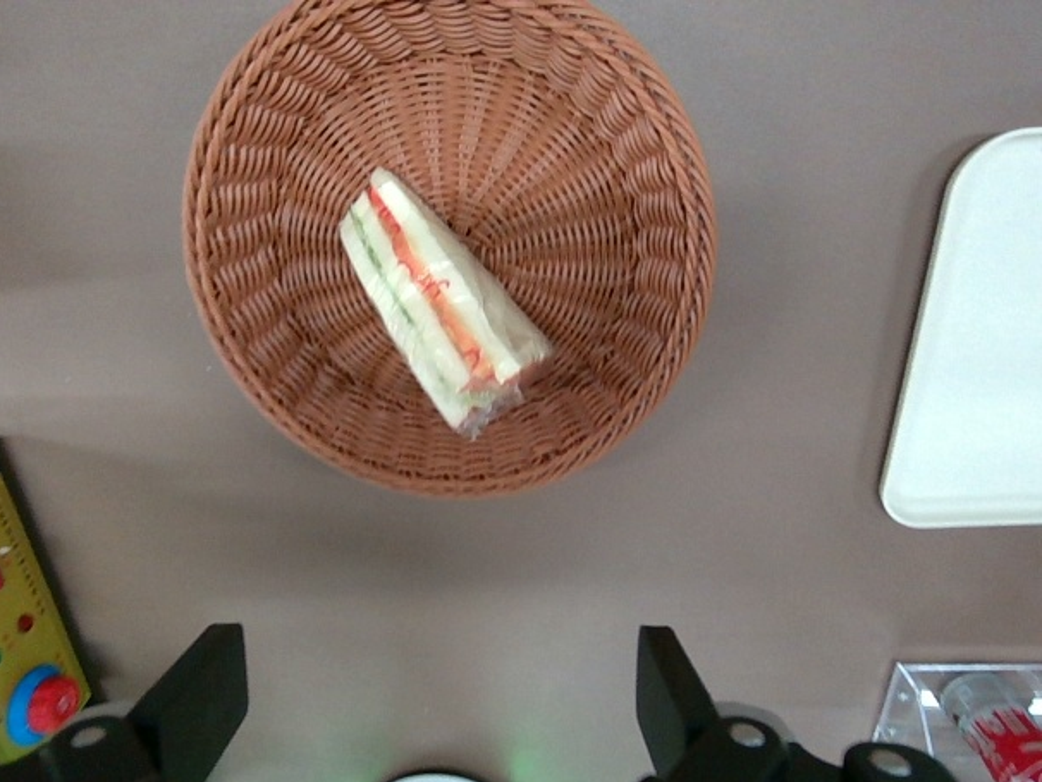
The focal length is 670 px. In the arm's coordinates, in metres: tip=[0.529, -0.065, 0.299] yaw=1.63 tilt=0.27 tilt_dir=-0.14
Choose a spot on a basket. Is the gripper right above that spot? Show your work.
Basket: pixel (520, 112)
Going straight down, the gripper lands at: (487, 381)
Error right in the picture ≈ 0.013 m
Error up in the picture ≈ 0.118 m
Picture right, in the arm's axes = (cos(yaw), sin(yaw)) = (cos(1.63), sin(1.63)) = (-0.059, 0.998)
Picture up, in the arm's axes = (-sin(yaw), cos(yaw)) = (-0.998, -0.059)
Move = error right × picture right + error up × picture up = 0.013 × (-0.059, 0.998) + 0.118 × (-0.998, -0.059) = (-0.119, 0.006) m
Target = tip + move = (0.529, -0.065) + (-0.119, 0.006) = (0.410, -0.059) m
Length of the move = √((-0.119)² + 0.006²) = 0.119 m
Lined up (within 0.02 m)? 0.119 ≥ 0.02, so no
